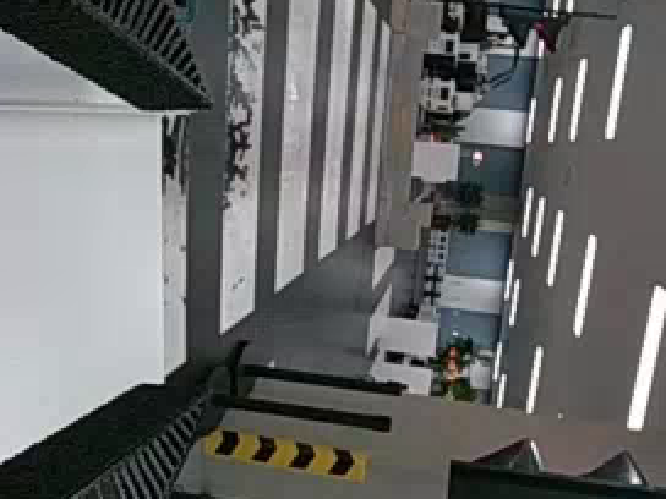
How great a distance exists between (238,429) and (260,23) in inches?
80.18

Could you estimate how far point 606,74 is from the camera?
6376 mm

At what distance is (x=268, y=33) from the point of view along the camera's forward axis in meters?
2.814

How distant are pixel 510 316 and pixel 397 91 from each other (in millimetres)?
7614

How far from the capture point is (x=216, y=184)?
247.8 cm

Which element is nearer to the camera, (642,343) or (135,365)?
(135,365)

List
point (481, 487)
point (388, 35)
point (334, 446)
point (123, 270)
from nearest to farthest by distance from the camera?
1. point (123, 270)
2. point (481, 487)
3. point (334, 446)
4. point (388, 35)

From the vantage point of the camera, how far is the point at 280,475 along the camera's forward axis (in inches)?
101.76

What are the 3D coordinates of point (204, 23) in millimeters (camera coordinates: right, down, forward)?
(-505, -909, 2196)

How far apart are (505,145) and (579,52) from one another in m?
5.515

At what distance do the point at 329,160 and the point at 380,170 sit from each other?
2.417 metres

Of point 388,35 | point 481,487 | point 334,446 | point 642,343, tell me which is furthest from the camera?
point 388,35

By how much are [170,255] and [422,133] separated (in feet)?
25.251

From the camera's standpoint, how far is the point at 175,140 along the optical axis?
2.107 m

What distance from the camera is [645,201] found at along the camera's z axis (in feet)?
14.525

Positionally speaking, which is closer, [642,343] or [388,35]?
[642,343]

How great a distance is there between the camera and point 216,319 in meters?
2.651

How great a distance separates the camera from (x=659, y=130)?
422.4cm

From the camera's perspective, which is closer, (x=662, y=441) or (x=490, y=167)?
(x=662, y=441)

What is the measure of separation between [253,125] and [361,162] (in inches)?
108.49

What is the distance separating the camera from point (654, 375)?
3732 mm

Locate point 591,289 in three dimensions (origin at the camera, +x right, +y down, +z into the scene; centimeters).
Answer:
(302.4, 47.5, 588.2)

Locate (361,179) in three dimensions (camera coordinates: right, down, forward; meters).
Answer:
(0.310, -0.727, 5.538)
